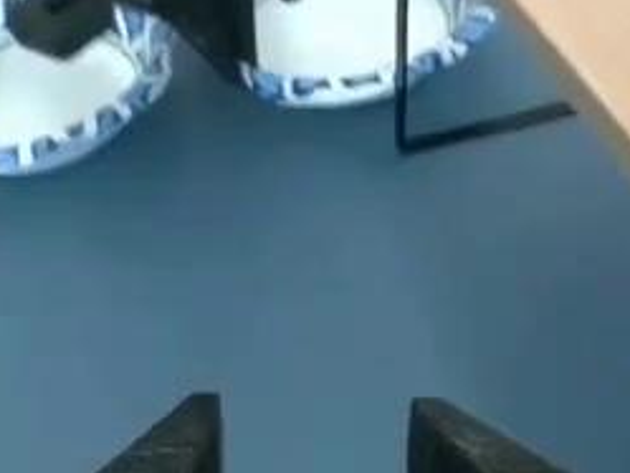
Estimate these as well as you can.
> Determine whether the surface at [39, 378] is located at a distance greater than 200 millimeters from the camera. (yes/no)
Yes
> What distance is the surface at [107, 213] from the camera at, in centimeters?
Somewhere near 45.3 centimeters.
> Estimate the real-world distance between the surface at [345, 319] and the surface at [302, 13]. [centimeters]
About 24.6 centimeters, straight-line.
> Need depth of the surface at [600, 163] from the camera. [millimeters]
The surface at [600, 163] sits about 461 millimeters away.
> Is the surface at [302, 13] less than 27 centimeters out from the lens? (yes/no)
No
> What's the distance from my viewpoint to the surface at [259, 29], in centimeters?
The depth is 54.3 centimeters.
